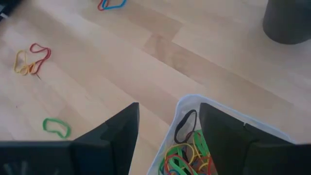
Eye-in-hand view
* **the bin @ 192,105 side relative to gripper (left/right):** right
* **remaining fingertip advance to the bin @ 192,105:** 14.9 cm
